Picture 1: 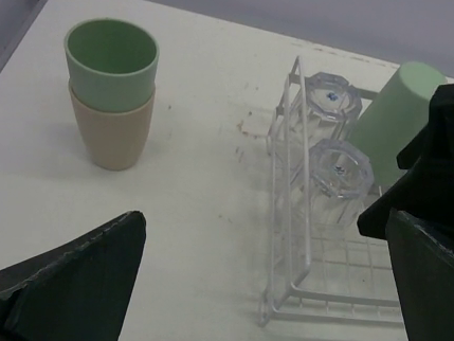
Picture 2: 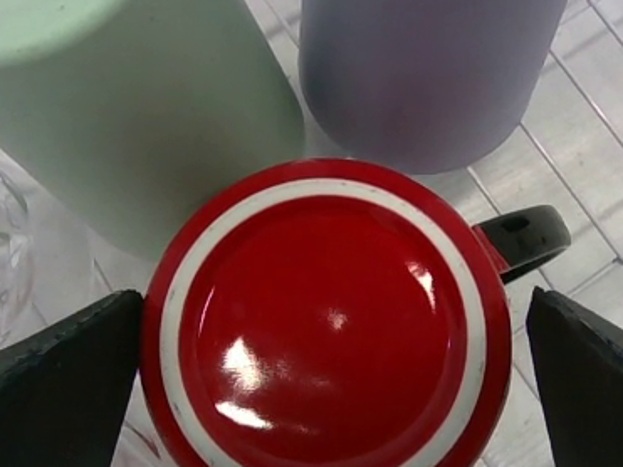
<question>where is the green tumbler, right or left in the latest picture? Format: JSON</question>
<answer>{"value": "left"}</answer>
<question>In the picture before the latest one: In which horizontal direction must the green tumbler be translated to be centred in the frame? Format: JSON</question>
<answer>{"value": "left"}</answer>
